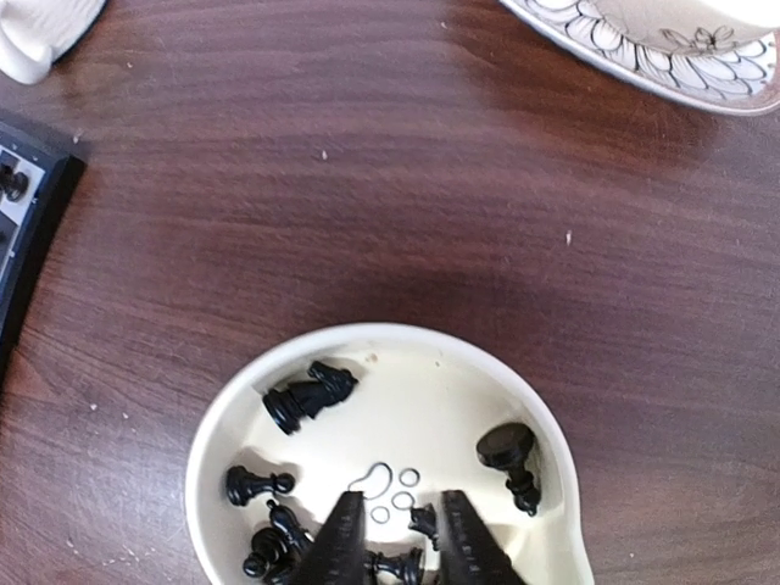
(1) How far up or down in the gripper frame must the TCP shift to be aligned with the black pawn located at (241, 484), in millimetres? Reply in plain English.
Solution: The up/down move of the end effector in its own frame that lines it up with the black pawn located at (241, 484) is 29 mm down.
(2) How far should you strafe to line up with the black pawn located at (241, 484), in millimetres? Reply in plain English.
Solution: The left/right displacement of the black pawn located at (241, 484) relative to the tool tip is 57 mm to the left.
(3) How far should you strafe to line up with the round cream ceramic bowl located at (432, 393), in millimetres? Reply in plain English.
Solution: The left/right displacement of the round cream ceramic bowl located at (432, 393) relative to the tool tip is 11 mm to the right.
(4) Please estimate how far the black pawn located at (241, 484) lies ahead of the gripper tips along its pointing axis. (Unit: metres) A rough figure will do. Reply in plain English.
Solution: The approach-axis offset between the TCP and the black pawn located at (241, 484) is 0.03 m.
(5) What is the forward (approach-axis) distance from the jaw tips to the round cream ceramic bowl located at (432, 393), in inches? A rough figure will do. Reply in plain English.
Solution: Measured along the approach axis, the fingertips are short of the round cream ceramic bowl located at (432, 393) by 2 in.
